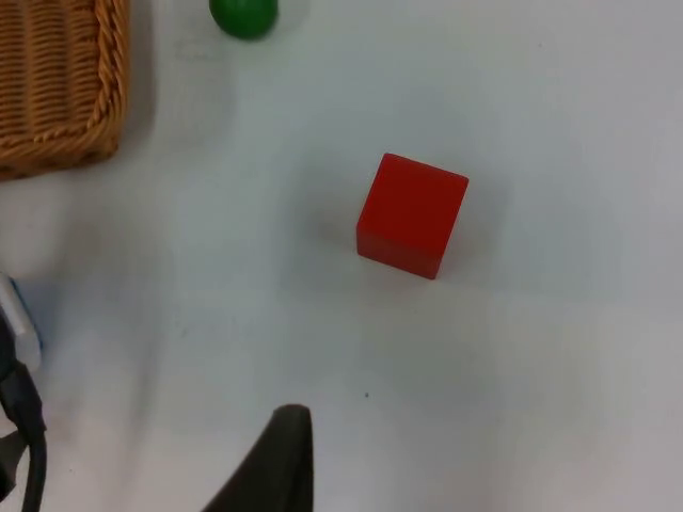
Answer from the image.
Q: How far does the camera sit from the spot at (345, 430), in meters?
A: Somewhere near 0.360 m.
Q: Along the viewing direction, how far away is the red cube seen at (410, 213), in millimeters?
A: Estimated at 344 mm.
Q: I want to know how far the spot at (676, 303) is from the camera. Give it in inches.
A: That's 14.7 in.
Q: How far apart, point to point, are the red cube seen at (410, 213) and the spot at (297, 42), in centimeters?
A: Straight line: 16.8 cm.
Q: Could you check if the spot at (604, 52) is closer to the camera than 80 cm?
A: Yep
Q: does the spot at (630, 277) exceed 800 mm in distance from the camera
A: Nope
